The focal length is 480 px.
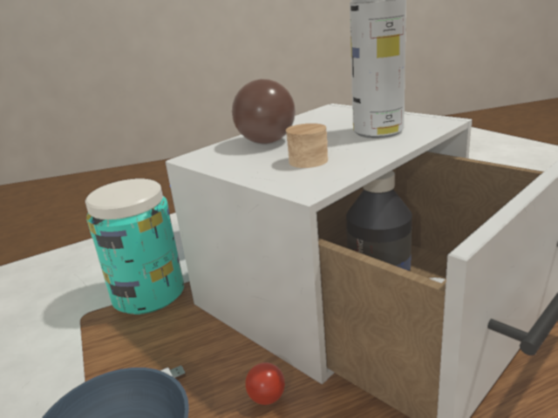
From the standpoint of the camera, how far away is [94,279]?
2.057 feet

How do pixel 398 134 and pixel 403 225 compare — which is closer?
pixel 403 225

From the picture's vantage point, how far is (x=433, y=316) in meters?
0.322

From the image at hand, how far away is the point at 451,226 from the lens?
559mm

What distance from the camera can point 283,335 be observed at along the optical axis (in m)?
0.442

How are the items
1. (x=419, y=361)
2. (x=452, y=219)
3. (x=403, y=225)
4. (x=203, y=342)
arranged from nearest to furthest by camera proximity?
(x=419, y=361), (x=403, y=225), (x=203, y=342), (x=452, y=219)

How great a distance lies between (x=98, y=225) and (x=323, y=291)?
252mm

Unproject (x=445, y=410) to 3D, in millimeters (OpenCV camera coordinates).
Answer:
(120, 146, 344)

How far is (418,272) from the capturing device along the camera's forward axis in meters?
0.554

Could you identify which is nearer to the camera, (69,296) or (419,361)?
(419,361)

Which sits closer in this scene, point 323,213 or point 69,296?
point 323,213

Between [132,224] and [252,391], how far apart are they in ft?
0.699

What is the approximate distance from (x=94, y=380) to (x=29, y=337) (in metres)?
0.169

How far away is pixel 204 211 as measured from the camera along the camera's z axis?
0.462 m

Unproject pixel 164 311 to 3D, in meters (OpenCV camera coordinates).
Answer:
(-0.132, 0.118, 0.547)

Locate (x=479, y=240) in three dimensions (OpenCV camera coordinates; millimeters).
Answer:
(128, 20, 304)

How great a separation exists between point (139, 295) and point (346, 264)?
0.884ft

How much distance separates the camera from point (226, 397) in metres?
0.422

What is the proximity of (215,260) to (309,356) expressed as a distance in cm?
13.4

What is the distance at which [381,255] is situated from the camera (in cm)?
46.0

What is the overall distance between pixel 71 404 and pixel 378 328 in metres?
0.260

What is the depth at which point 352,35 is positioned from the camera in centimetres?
46.0

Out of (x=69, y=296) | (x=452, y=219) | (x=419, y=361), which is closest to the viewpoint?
(x=419, y=361)
